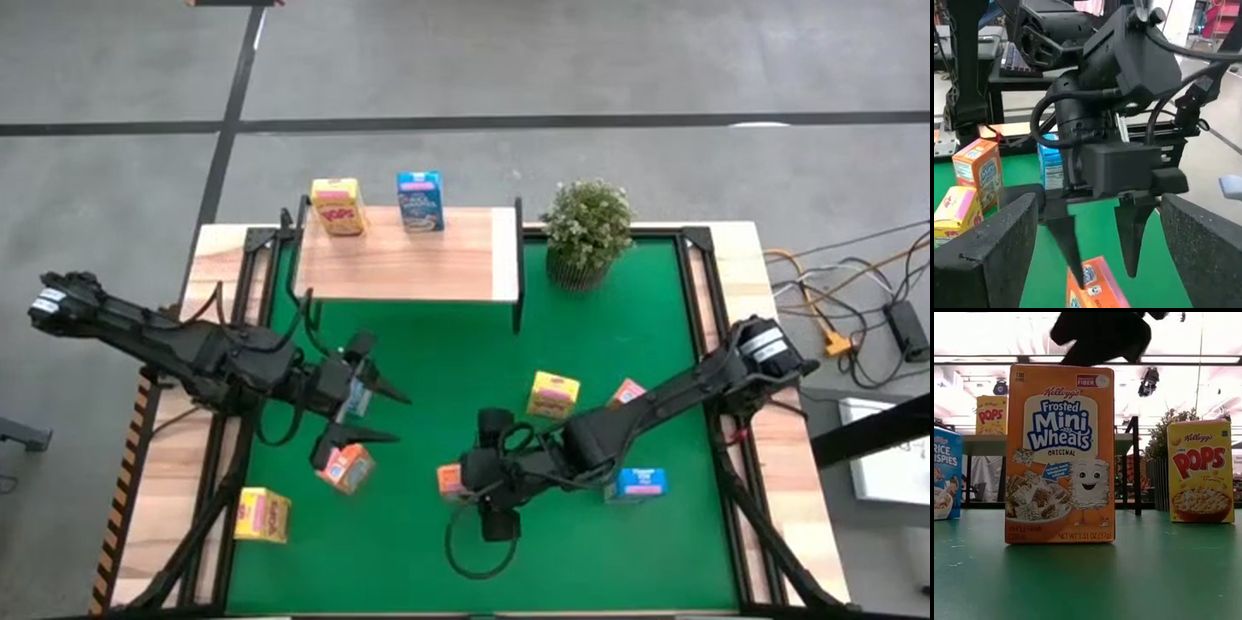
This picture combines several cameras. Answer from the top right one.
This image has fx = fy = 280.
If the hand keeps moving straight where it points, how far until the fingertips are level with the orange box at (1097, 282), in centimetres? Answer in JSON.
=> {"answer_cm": 11.6}
